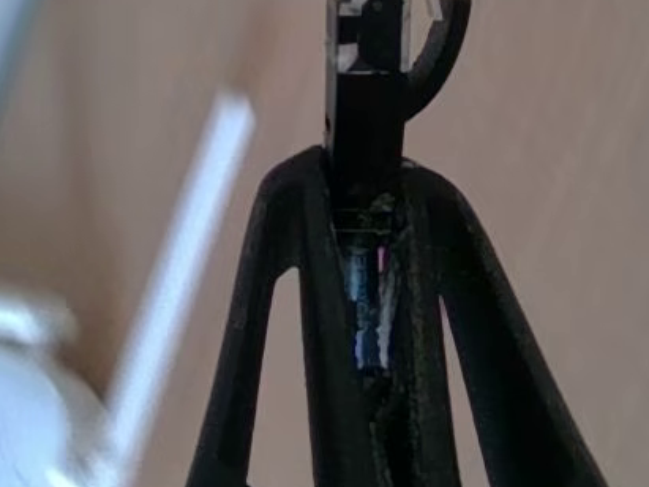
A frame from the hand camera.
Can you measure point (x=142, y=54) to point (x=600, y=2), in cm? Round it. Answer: Around 19 cm
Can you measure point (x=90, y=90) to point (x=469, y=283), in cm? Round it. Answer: Around 38 cm
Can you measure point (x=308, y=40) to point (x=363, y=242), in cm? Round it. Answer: Around 32 cm
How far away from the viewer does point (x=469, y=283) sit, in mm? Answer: Around 109 mm
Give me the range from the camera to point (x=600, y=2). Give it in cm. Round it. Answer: Around 38 cm
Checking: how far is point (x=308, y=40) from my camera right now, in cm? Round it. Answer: Around 42 cm
